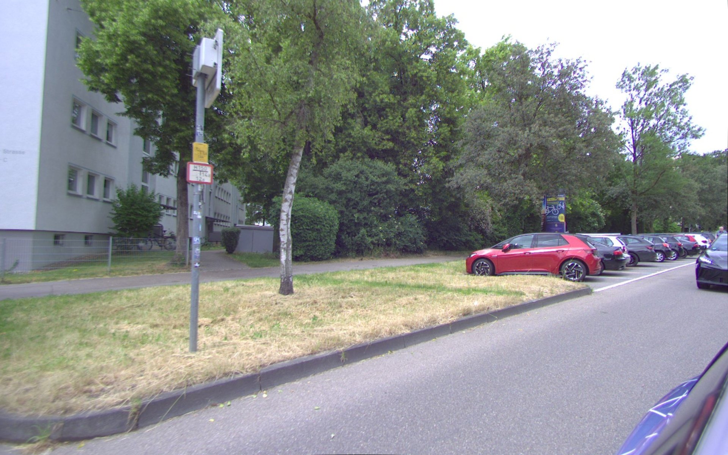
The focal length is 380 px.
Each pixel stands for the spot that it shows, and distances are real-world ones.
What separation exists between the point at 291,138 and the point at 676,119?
33.1 m

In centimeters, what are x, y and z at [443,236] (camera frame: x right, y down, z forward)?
(536, 81, 2383)

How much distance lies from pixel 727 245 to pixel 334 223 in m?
13.9

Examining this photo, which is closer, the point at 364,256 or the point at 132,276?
the point at 132,276

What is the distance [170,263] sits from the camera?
1389 centimetres

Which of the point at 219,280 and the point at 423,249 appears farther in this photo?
the point at 423,249

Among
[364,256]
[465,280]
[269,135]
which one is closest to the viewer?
[269,135]

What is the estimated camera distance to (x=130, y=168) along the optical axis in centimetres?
1940

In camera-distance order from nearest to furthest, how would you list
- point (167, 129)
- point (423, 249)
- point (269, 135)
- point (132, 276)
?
point (269, 135) → point (132, 276) → point (167, 129) → point (423, 249)

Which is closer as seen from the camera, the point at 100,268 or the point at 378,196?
the point at 100,268

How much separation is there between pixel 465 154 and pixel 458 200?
344 cm

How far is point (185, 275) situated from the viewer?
12.3 metres

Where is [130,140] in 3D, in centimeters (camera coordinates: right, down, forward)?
(-1181, -410, 1946)

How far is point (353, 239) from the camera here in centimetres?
1961

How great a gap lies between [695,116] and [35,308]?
3891 centimetres

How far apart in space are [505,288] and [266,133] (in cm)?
582

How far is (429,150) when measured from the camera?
21.8m

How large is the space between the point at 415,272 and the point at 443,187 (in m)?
10.7

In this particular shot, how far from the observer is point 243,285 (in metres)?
9.18

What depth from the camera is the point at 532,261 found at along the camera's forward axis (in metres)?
12.3

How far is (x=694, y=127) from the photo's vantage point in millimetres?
30376

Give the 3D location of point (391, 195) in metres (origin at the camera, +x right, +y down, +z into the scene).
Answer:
(1.76, -1.46, 20.36)

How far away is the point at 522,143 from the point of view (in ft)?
55.5
